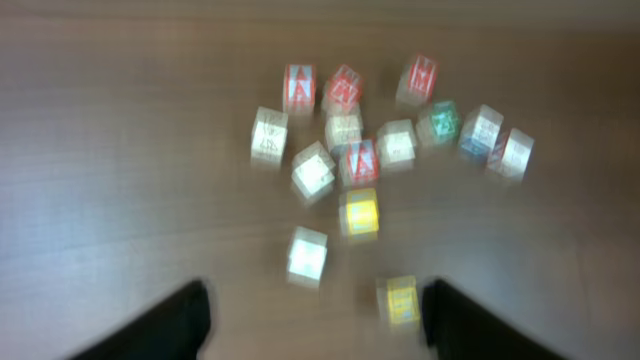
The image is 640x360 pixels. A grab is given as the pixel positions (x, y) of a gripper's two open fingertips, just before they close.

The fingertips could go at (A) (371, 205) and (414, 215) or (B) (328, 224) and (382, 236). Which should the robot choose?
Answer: B

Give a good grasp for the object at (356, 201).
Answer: [[333, 211], [379, 215]]

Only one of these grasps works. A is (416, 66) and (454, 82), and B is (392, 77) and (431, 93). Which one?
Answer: B

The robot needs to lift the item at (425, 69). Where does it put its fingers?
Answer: [[391, 80], [431, 95]]

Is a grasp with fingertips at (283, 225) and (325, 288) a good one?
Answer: Yes

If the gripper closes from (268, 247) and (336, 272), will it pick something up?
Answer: Yes

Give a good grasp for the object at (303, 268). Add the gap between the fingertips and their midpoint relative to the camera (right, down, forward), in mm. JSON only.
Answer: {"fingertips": [[278, 249], [329, 263]], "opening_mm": 52, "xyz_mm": [-16, 74, 317]}

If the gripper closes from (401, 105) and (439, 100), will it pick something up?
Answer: No

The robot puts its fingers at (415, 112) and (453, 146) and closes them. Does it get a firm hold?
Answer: Yes

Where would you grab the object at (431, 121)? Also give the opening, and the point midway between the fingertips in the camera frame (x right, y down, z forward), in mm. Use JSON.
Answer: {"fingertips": [[431, 103], [435, 150]], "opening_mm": 57, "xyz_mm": [129, -62, 372]}

